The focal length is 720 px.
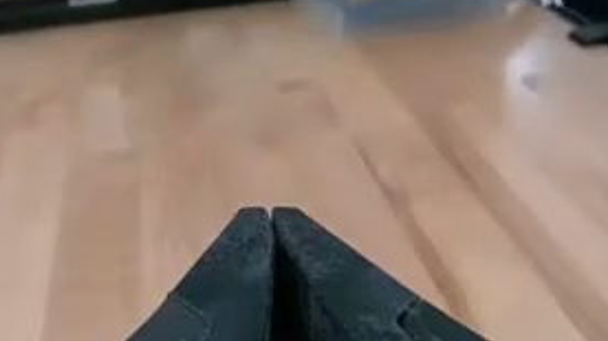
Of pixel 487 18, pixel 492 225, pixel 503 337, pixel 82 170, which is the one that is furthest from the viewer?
pixel 487 18

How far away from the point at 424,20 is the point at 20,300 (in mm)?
439

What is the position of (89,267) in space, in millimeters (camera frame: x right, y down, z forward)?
(-113, 51, 367)

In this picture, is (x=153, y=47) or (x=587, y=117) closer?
(x=587, y=117)

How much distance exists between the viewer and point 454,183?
0.429 metres

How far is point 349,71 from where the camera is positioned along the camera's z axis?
0.577 m

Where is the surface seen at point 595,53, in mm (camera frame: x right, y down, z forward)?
(226, -92, 587)

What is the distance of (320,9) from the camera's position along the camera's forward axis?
0.639 m

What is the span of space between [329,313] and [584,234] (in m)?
0.340

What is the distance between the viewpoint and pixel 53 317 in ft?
1.096

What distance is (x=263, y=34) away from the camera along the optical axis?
65.6 centimetres

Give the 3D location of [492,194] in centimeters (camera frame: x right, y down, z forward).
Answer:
(10.3, 1.3, 41.7)

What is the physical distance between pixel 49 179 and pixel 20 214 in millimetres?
41

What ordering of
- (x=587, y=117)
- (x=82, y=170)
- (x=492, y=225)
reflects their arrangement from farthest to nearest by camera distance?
(x=587, y=117) → (x=82, y=170) → (x=492, y=225)

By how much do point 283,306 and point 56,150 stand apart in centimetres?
42.5

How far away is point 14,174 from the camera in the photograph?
1.479 ft

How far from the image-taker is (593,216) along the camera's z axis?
1.307ft

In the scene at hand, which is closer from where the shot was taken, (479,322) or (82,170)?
(479,322)

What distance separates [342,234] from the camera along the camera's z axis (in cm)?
38.8

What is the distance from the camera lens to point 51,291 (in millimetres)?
352

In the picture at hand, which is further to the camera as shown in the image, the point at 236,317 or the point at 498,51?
the point at 498,51

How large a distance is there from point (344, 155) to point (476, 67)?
0.555 ft

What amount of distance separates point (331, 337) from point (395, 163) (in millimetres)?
382
